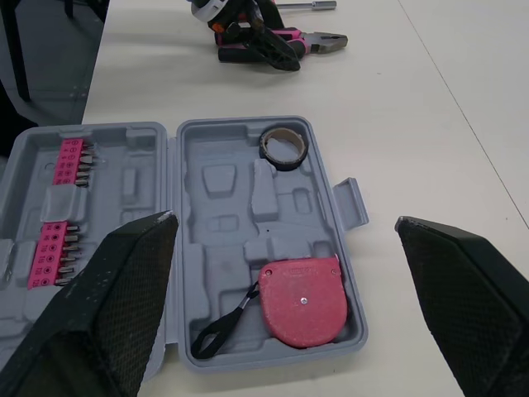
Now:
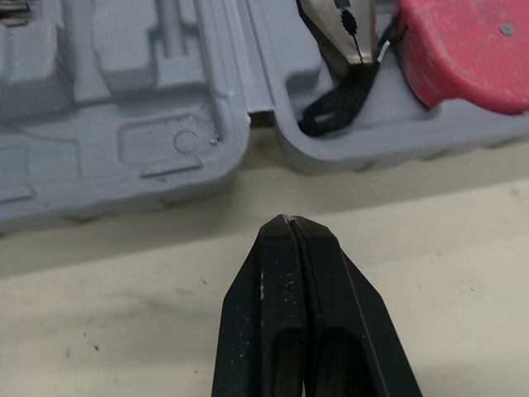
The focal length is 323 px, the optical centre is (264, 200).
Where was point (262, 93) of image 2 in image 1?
[174, 331]
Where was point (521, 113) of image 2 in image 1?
[306, 348]
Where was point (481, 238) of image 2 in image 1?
out of view
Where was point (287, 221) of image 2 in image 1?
out of view
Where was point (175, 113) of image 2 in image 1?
hidden
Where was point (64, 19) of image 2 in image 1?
hidden
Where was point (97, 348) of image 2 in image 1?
out of view
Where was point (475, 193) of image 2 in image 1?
[291, 384]
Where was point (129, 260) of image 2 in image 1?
out of view
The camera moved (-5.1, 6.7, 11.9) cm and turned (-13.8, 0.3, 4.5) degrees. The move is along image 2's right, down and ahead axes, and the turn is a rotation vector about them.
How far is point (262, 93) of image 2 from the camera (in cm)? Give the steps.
In image 1: (174, 331)
Lens distortion: small
Without the rotation = (174, 331) rotated by (13.8, -0.3, -4.5) degrees = (185, 253)
Parallax in y = 253 − 93 = 160 px
Pixels from centre = 253 − 200 = 53 px
Depth = (focal length × move down − pixels from centre × move ahead) ÷ parallax = (323 × 6.7 − 53 × 11.9) ÷ 160 = (2164.1 − 630.7) ÷ 160 = 1533.4 ÷ 160 = 9.6 cm
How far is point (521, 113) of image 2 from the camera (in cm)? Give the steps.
In image 1: (306, 348)
Lens distortion: too large to triangulate
Depth ≈ 9.9 cm
